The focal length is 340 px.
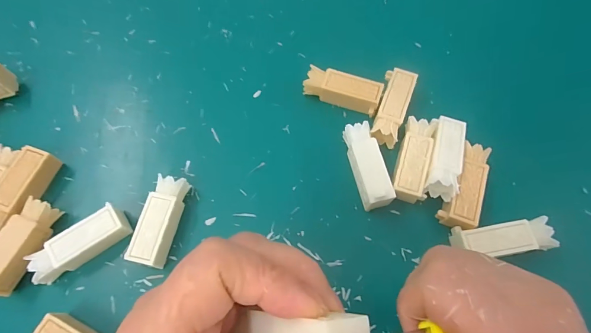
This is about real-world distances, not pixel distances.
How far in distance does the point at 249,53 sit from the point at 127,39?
11.2cm

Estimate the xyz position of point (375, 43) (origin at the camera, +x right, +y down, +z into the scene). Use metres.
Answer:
(0.073, -0.111, 0.310)

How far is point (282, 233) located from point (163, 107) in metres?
0.144

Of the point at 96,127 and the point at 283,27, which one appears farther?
the point at 283,27

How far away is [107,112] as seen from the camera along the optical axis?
0.283 meters

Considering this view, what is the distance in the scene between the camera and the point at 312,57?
0.993 feet

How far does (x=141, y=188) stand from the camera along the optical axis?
26.0 centimetres

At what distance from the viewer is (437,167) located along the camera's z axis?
23.5 centimetres

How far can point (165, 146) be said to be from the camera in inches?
10.68

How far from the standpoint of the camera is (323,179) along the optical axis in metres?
0.260

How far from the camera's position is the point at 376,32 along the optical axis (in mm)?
314

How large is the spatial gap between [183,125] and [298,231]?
12.7 centimetres

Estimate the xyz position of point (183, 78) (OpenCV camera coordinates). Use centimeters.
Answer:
(-9.6, -7.5, 29.3)

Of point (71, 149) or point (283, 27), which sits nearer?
point (71, 149)

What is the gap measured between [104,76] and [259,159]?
0.519ft

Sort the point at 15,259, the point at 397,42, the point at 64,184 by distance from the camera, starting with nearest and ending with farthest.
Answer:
the point at 15,259 < the point at 64,184 < the point at 397,42

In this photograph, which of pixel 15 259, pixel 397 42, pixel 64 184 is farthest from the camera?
pixel 397 42

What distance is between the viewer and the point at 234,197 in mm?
256

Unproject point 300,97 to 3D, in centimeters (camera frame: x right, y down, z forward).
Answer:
(0.4, -5.8, 28.7)

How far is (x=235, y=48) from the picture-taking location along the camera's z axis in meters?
0.307

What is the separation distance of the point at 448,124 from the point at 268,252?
0.621 ft

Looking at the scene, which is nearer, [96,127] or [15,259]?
[15,259]

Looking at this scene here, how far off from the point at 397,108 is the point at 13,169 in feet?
0.926
